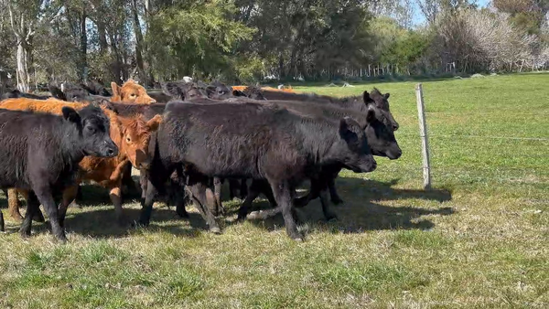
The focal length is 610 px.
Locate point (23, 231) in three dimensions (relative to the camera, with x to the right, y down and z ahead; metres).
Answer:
(-3.24, 1.00, 7.92)

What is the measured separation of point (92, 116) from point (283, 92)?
5.82 metres

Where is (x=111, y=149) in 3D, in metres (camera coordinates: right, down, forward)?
(-2.00, -0.06, 7.53)

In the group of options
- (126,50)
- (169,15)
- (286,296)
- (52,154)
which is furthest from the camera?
(126,50)

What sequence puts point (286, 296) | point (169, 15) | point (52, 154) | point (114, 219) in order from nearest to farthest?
point (286, 296) → point (52, 154) → point (114, 219) → point (169, 15)

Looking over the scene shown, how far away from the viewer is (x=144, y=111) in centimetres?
937

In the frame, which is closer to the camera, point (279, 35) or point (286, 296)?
point (286, 296)

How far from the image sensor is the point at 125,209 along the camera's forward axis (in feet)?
31.5

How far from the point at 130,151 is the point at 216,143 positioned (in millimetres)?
1258

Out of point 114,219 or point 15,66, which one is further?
point 15,66

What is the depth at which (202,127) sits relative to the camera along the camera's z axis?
8.24m

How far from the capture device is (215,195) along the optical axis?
9.41 metres

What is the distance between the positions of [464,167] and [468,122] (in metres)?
9.89

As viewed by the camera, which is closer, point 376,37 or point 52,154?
point 52,154

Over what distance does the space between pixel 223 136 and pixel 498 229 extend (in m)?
3.69

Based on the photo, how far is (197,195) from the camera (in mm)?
8539

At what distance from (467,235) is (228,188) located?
542 centimetres

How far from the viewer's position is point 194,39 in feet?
144

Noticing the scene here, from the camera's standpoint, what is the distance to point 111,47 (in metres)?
52.8

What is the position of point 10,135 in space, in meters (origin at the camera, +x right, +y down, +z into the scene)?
(-3.29, -0.23, 7.64)

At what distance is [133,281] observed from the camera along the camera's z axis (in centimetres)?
580

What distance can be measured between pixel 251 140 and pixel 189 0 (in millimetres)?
39416

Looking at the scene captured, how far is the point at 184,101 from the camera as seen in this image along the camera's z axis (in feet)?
29.1
